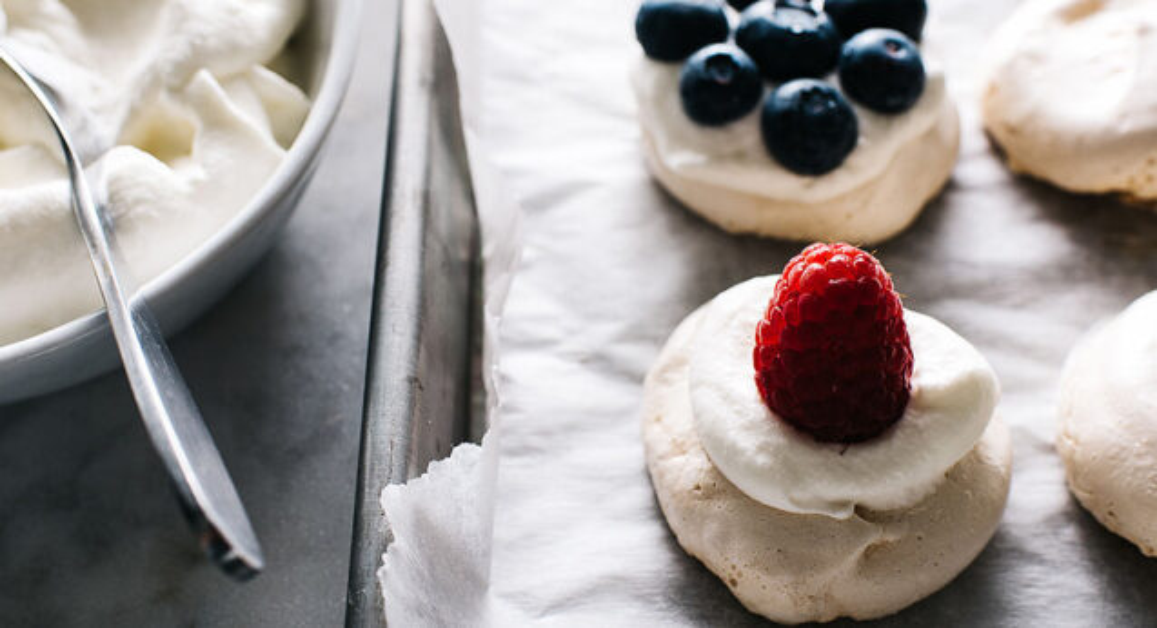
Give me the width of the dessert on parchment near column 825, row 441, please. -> 5.4 cm
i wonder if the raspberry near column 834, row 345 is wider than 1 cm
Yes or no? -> yes
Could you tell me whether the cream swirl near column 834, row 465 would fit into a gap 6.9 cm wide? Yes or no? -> yes
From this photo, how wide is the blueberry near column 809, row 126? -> 1.6 cm
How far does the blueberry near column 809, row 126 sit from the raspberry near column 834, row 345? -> 5.8 cm
